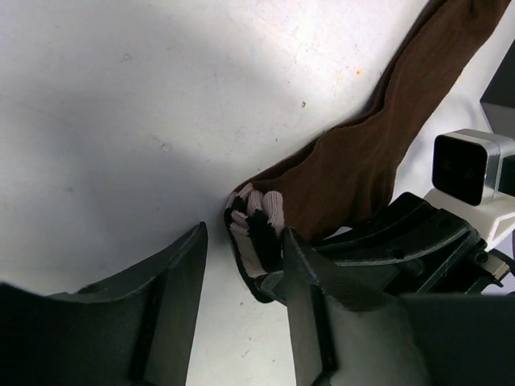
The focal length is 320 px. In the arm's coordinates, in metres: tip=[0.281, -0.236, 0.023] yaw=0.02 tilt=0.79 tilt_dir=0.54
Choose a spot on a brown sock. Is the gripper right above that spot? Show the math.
Brown sock: at (333, 184)
Spot straight below the gripper: (243, 232)
Error right in the image ≈ 0.075 m
Error up in the image ≈ -0.001 m
Image right, in the arm's axes = (cos(yaw), sin(yaw)) = (cos(0.02), sin(0.02)) = (1.000, 0.020)
Image up, in the arm's axes = (-sin(yaw), cos(yaw)) = (-0.020, 1.000)
Move = error right * image right + error up * image up = 0.075 * (1.000, 0.020) + (-0.001) * (-0.020, 1.000) = (0.075, 0.001) m
Target = tip + move = (0.281, -0.236) + (0.075, 0.001) = (0.356, -0.235) m
Distance to move = sqrt(0.075^2 + 0.001^2) = 0.075 m
Lined up (within 0.02 m)? 0.075 >= 0.02, so no
